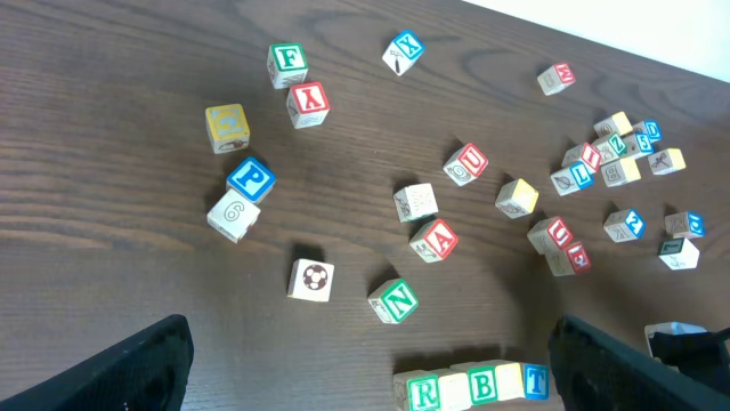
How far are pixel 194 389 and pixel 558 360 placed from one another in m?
0.28

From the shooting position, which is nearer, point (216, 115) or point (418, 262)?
point (216, 115)

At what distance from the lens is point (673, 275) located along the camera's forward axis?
1.688 ft

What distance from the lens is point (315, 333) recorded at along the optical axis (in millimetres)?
323

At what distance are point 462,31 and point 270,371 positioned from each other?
1.509ft

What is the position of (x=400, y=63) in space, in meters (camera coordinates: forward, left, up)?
(0.418, -0.037, 0.161)

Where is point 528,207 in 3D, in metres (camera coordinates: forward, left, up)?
(0.409, -0.178, -0.001)

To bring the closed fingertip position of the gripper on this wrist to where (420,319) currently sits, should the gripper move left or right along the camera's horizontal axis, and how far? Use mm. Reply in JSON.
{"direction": "right", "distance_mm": 52}

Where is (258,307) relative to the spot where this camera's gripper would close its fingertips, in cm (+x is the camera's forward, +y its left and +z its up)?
(21.6, 9.1, -5.2)

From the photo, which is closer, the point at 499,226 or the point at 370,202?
the point at 370,202

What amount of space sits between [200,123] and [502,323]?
0.36m

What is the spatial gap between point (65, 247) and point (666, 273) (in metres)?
0.69

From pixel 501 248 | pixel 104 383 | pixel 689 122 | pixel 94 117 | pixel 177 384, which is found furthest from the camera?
pixel 689 122

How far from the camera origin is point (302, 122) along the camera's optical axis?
358 mm

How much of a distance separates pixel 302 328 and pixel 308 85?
0.22 metres

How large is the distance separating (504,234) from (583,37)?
39.1 cm

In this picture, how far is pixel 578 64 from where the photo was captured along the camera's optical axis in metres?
0.56

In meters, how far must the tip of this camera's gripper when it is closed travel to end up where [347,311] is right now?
0.25

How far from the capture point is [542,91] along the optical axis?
51.5cm

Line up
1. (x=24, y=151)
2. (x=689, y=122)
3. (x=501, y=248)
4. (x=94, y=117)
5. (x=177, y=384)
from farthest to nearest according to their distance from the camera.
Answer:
(x=689, y=122) → (x=501, y=248) → (x=94, y=117) → (x=24, y=151) → (x=177, y=384)

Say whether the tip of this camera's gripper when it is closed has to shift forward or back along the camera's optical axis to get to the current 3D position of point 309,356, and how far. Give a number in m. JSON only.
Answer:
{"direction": "forward", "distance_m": 0.220}

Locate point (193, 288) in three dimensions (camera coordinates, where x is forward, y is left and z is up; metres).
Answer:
(0.297, 0.141, -0.066)

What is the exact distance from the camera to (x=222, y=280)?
1.007 feet

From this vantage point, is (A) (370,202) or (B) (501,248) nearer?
(A) (370,202)

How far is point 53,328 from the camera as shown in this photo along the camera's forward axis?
0.26m

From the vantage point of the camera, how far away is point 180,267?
0.30m

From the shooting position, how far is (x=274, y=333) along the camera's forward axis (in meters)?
0.31
